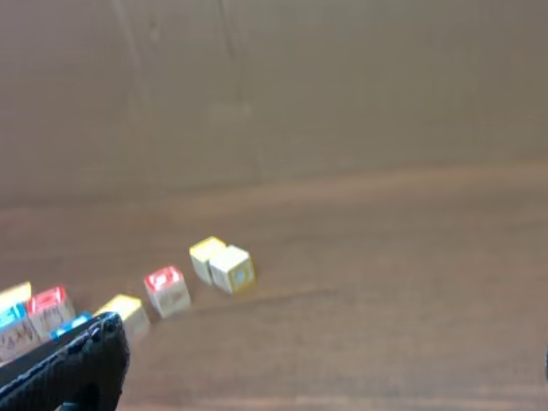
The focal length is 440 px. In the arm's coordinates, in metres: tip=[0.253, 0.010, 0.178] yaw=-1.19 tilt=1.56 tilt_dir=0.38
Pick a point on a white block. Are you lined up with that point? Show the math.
White block: at (164, 284)
Going straight down, the gripper lands: below the picture
Gap right in the picture: about -0.182 m
Gap up in the picture: about 0.251 m
Picture right, in the arm's axes = (cos(yaw), sin(yaw)) = (cos(-1.19), sin(-1.19)) = (0.372, -0.928)
Picture up, in the arm's axes = (-sin(yaw), cos(yaw)) = (0.928, 0.372)
Move = gap right * picture right + gap up * picture up = -0.182 * (0.372, -0.928) + 0.251 * (0.928, 0.372) = (0.165, 0.262) m
Goal = tip + move = (0.253, 0.010) + (0.165, 0.262) = (0.418, 0.272) m
Distance to move = sqrt(0.165^2 + 0.262^2) = 0.310 m
Lined up (within 0.02 m)? 0.310 >= 0.02, so no
